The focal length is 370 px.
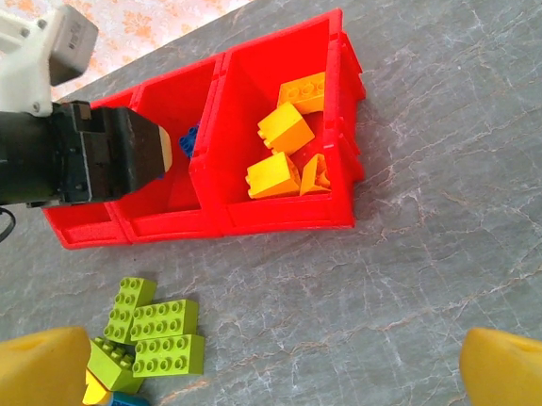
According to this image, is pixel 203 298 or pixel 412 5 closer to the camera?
pixel 203 298

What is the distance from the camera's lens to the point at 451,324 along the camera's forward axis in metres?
0.24

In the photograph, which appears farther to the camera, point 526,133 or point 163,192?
point 163,192

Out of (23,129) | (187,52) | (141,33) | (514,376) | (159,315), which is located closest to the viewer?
(514,376)

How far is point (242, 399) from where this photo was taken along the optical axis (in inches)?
11.24

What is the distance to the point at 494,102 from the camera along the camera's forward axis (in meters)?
0.29

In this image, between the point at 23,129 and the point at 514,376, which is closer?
the point at 514,376

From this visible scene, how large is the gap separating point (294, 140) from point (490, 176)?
168mm

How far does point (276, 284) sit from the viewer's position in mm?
316

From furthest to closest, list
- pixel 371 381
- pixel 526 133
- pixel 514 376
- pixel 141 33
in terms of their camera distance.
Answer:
pixel 141 33 > pixel 526 133 > pixel 371 381 > pixel 514 376

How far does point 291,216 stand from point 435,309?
0.12 m

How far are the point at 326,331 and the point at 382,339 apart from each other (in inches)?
1.66

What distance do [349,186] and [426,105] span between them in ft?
0.35

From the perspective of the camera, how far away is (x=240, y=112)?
0.36 meters

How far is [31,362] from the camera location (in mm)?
73

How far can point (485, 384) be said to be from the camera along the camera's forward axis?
3.25 inches

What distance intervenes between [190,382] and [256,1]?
1.647ft

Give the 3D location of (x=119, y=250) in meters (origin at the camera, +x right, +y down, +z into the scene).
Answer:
(-0.182, 0.057, 0.442)

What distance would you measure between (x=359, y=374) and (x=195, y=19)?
572mm

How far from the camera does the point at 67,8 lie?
246 millimetres

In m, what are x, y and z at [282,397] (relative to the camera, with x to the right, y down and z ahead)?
(0.008, 0.145, 0.271)

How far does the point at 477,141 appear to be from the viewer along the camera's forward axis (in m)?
0.28

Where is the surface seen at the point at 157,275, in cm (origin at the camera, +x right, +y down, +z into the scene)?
(-12.0, 7.7, 39.1)
